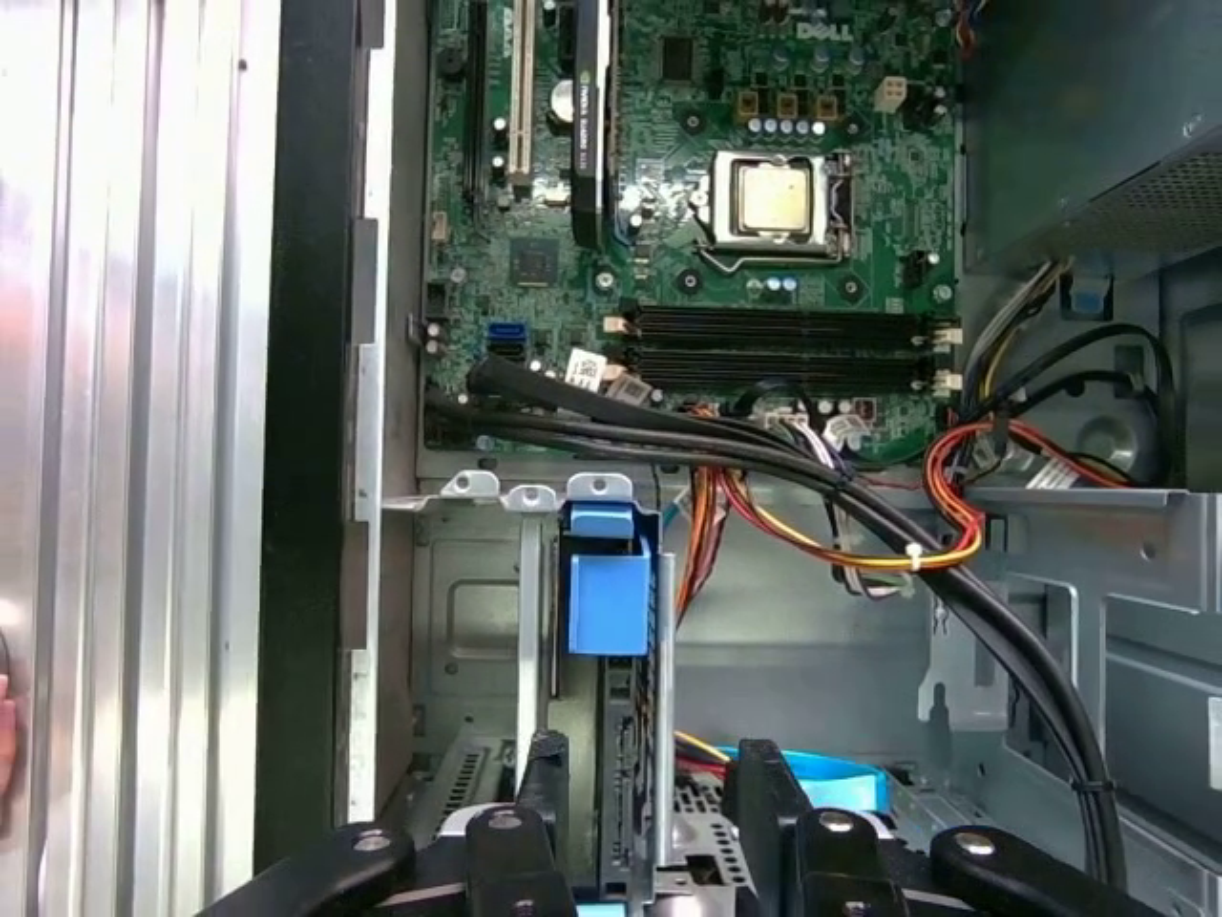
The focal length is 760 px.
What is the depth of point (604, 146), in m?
0.28
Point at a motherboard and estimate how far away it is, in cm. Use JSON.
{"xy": [694, 195], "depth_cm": 34.6}
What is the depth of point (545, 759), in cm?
13.6
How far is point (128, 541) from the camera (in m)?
0.35
